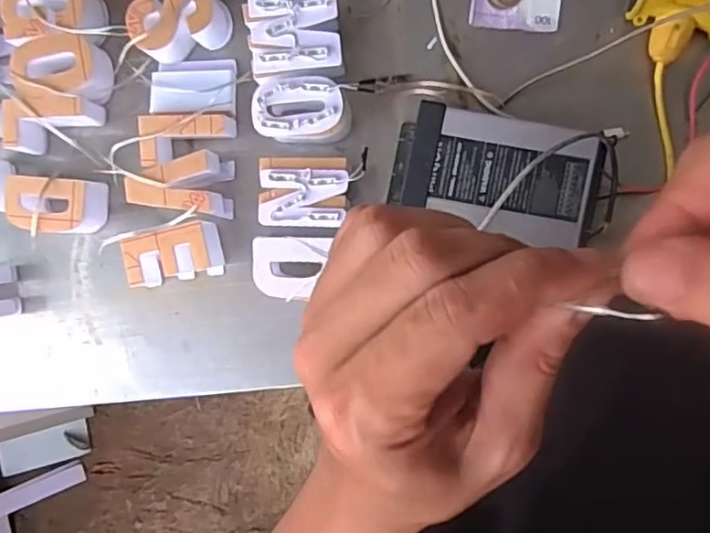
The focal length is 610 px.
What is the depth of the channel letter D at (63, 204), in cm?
61.2
